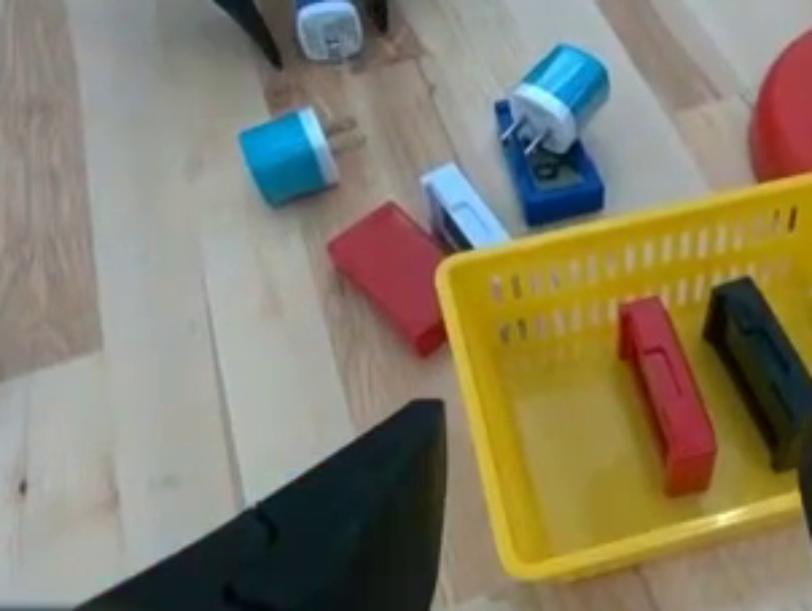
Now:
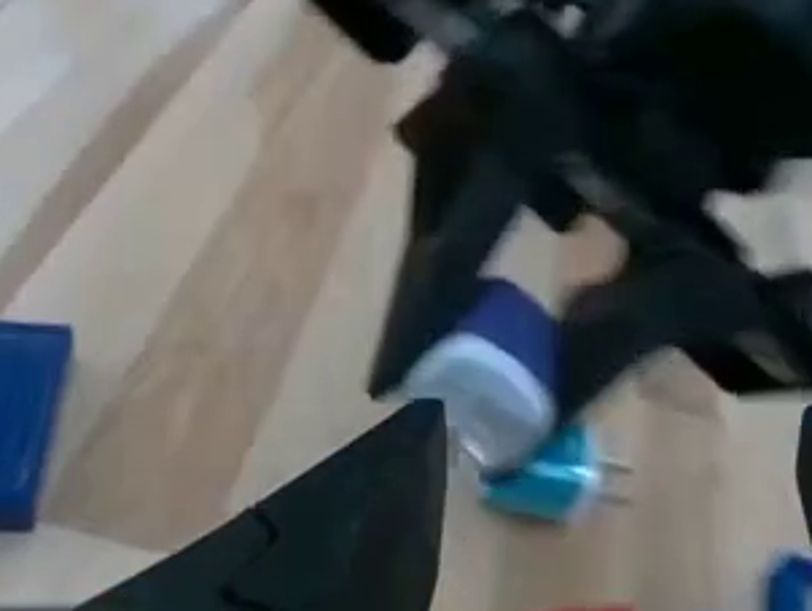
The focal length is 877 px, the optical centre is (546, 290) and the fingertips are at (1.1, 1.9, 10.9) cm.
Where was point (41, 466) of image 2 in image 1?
out of view
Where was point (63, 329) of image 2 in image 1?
out of view
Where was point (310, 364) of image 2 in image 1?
[106, 201]
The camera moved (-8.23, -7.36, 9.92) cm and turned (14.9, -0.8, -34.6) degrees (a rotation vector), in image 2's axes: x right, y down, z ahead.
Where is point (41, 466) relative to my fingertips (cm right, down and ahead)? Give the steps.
Match in image 1: out of view, so can't triangulate
Estimated depth ≈ 24.1 cm
Right of the camera = (x - centre x) × depth / focal length = (41 - 546) × 24.1 / 877 = -13.9 cm
Down from the camera = (y - centre y) × depth / focal length = (466 - 290) × 24.1 / 877 = 4.8 cm
From the fingertips = (right, down, depth) - fingertips = (-13.9, 4.8, 24.1) - (1.1, 1.9, 10.9) = (-15.0, 2.9, 13.2) cm
Would the fingertips close on that exact spot? no
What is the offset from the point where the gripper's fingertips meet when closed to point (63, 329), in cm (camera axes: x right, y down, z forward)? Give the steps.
Match in image 1: out of view, so can't triangulate
Estimated depth ≈ 26.8 cm
Right of the camera = (x - centre x) × depth / focal length = (63 - 546) × 26.8 / 877 = -14.8 cm
Down from the camera = (y - centre y) × depth / focal length = (329 - 290) × 26.8 / 877 = 1.2 cm
From the fingertips = (right, down, depth) - fingertips = (-14.8, 1.2, 26.8) - (1.1, 1.9, 10.9) = (-15.9, -0.7, 15.9) cm
Would the fingertips close on that exact spot? no
